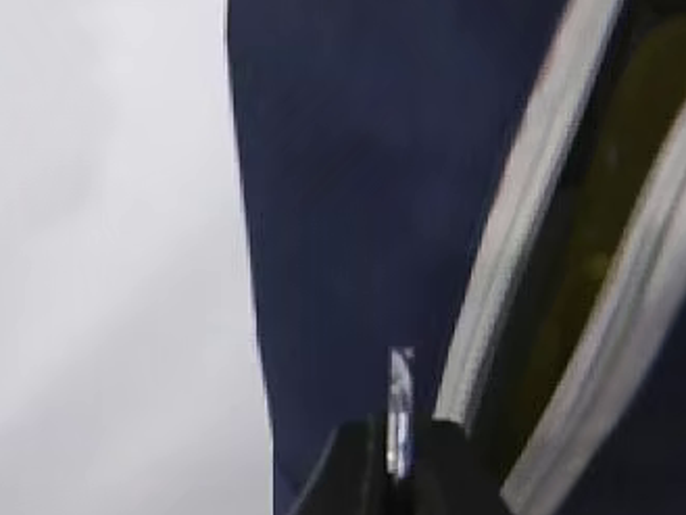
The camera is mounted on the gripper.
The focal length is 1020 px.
what depth is pixel (90, 288) at
42.8 cm
Relative to the camera, is pixel (71, 140) farther off than pixel (455, 434)? (Y/N)
Y
Along the viewing direction, how far away is pixel (161, 305)?
41.4 cm
Work out which of pixel (151, 324) and pixel (80, 113) is closer to the camera.
pixel (151, 324)
Any idea how far pixel (90, 288) is from pixel (455, 434)?
33.7 cm
Distance of pixel (228, 130) from the lens?
49.0 cm
